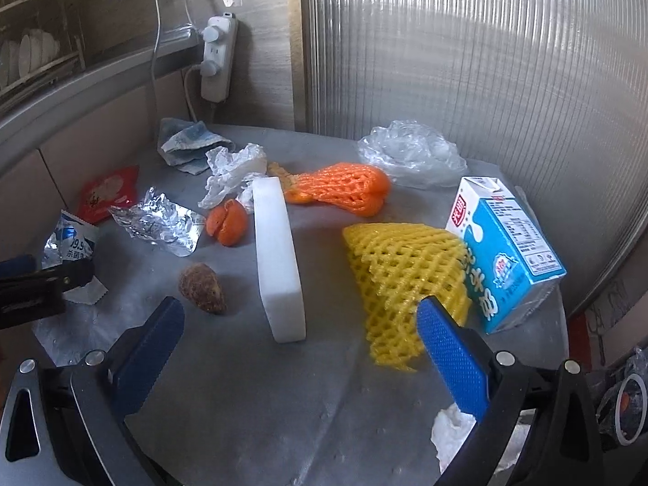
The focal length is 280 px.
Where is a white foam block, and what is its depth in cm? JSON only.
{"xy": [278, 253], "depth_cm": 14.3}
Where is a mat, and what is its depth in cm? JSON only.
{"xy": [282, 420], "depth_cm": 13.0}
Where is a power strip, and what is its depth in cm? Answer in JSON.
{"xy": [218, 57], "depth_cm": 41.9}
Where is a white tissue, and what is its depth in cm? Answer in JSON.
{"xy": [455, 429], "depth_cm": 9.2}
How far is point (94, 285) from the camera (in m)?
0.199
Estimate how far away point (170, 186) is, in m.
0.310
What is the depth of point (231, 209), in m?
0.232
